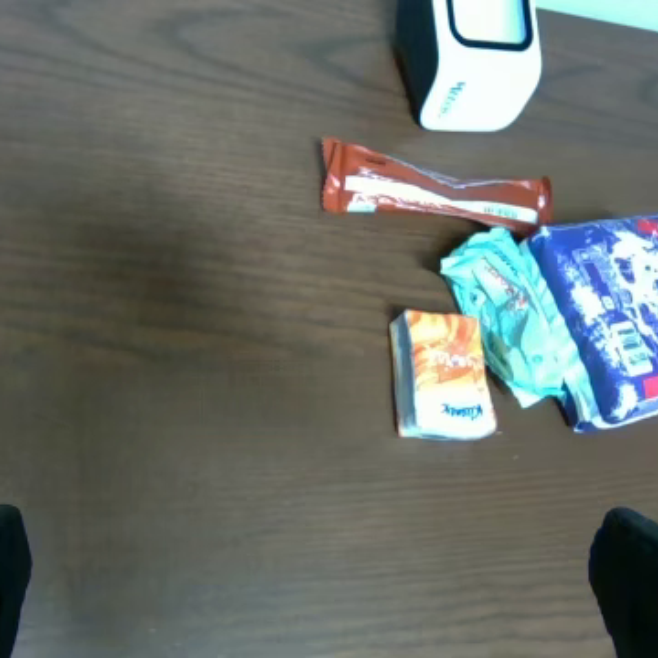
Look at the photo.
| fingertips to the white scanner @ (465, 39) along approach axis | 381 millimeters |
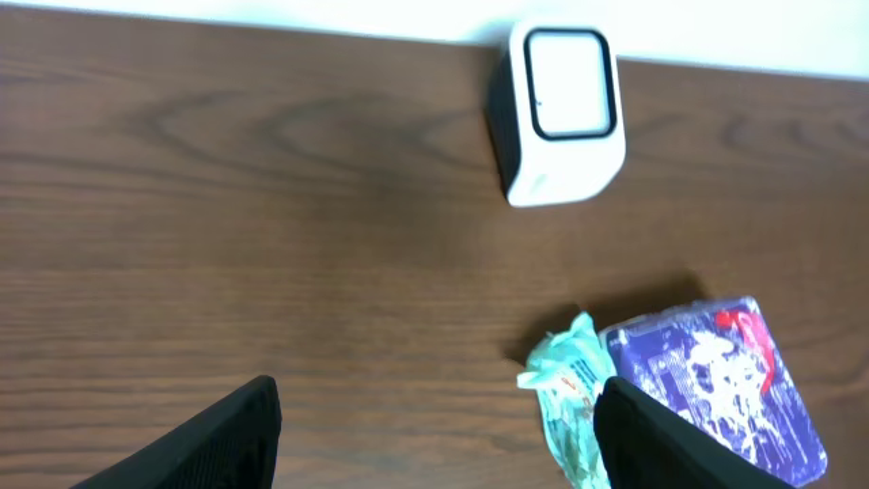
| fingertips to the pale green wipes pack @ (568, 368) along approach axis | 149 millimeters |
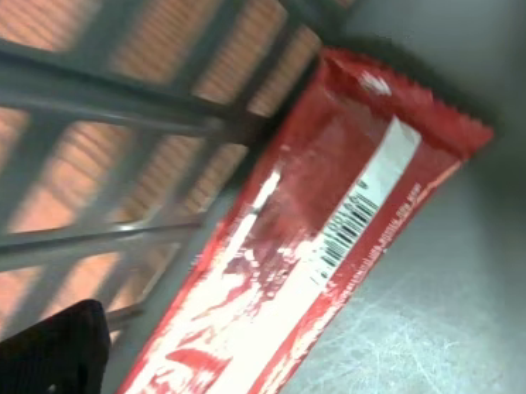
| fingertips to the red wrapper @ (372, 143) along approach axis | 46 millimeters |
